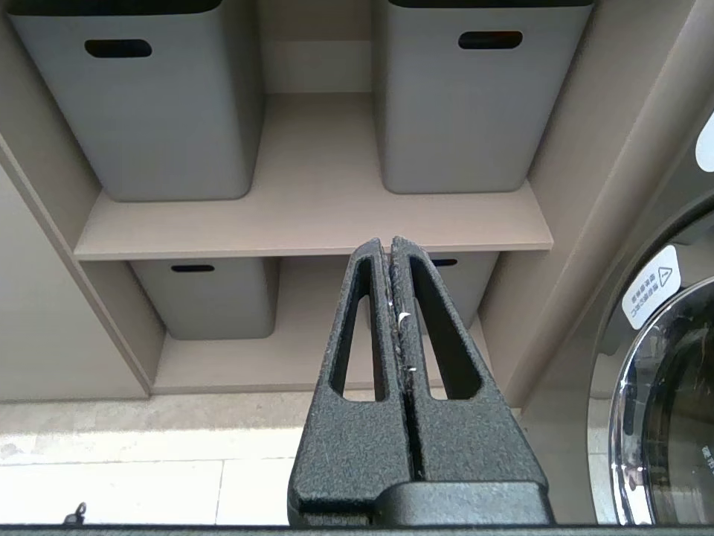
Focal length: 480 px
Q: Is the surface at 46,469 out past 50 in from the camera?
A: no
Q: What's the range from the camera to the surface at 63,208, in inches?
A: It's about 26.1 in away.
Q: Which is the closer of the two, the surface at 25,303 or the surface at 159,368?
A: Pretty sure it's the surface at 25,303.
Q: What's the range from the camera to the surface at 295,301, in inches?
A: I'd say 44.8 in.
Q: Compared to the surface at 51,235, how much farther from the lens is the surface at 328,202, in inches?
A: Approximately 5.0 in.
